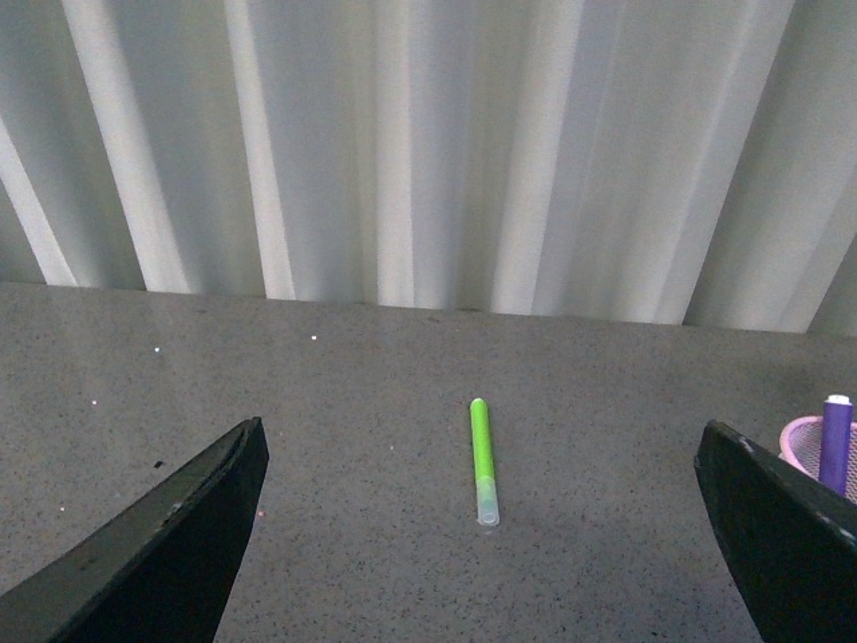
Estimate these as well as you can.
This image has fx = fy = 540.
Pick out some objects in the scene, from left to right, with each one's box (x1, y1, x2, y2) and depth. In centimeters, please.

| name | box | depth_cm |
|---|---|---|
| green marker | [470, 398, 499, 526] | 42.9 |
| pink basket | [779, 417, 857, 504] | 36.9 |
| purple marker | [818, 395, 853, 496] | 36.4 |

